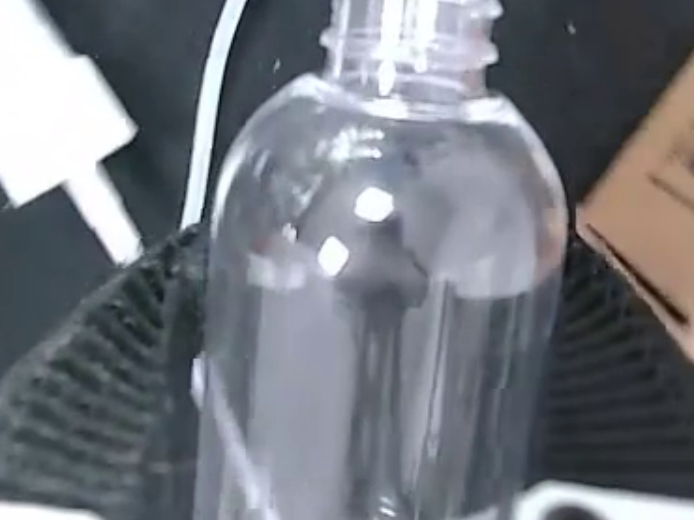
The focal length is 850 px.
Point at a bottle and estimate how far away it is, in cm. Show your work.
Location: (387, 224)
Edge pixels: (211, 261), (557, 287)
Apparent size = √((557 − 211)² + (287 − 261)²) = 347 px
True size ≈ 4.3 cm
Distance from the camera = focal length × true size ÷ apparent size = 850 × 4.3 ÷ 347 = 10.5 cm
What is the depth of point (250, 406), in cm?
10.2
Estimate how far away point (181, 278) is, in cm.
11.5
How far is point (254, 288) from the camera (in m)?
0.101
